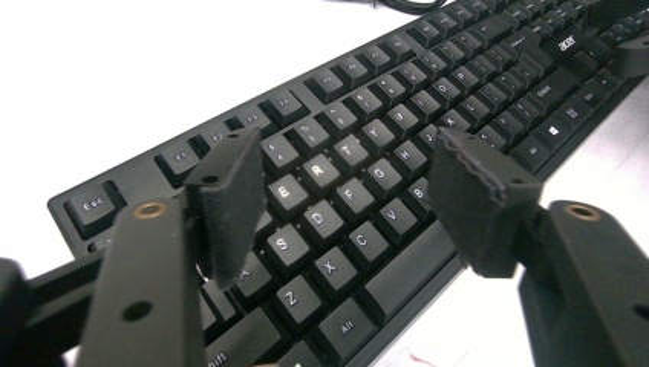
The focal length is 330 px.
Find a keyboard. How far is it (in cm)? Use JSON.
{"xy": [490, 69], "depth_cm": 20.4}
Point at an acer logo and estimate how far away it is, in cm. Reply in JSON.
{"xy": [564, 45], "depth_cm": 23.7}
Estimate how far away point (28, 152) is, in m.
0.157
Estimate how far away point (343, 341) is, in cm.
12.3
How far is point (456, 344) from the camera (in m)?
0.145
